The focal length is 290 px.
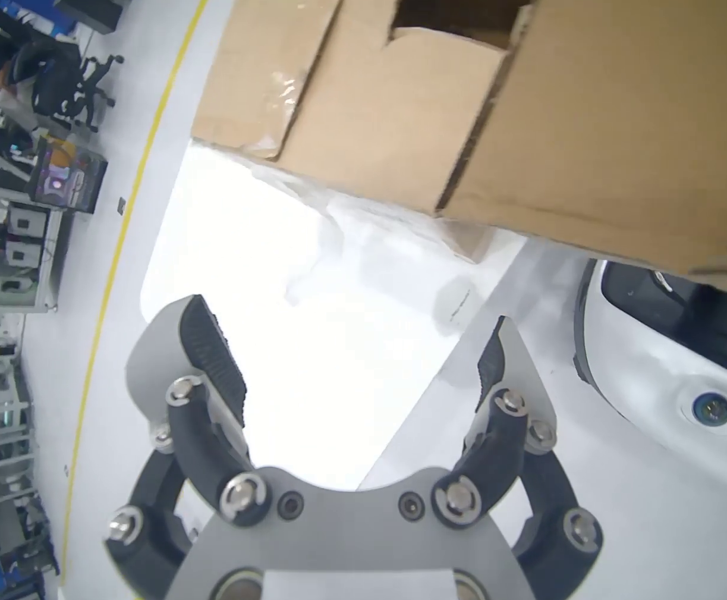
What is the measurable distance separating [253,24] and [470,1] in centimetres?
23.2

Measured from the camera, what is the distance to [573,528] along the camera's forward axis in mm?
64

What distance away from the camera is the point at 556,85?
106 millimetres

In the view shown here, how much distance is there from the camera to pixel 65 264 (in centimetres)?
250.7

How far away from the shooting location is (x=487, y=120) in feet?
0.428

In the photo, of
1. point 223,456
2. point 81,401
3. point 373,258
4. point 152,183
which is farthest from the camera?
point 81,401

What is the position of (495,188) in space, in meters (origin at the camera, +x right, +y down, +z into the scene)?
(0.055, -0.047, 0.120)

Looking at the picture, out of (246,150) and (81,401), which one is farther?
(81,401)

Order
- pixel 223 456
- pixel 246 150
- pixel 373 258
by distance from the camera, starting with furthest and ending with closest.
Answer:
pixel 373 258 > pixel 246 150 > pixel 223 456

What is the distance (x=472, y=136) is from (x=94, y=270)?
9.895 ft

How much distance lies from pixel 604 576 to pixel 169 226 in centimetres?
134.1

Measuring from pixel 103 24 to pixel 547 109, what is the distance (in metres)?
4.072

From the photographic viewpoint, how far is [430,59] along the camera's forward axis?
0.461ft

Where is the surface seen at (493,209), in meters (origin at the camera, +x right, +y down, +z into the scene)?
(0.054, -0.038, 0.120)

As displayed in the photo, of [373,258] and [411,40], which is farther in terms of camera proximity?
[373,258]

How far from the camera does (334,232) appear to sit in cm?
36.3

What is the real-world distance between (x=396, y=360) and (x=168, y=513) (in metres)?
0.262

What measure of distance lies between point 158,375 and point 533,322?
87.8 centimetres

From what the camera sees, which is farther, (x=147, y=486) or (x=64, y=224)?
(x=64, y=224)

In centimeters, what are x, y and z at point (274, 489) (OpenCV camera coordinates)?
(-1.9, 4.1, 5.9)

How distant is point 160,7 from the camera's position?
1915 mm

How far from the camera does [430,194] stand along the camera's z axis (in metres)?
0.140

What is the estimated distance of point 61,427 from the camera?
8.224ft
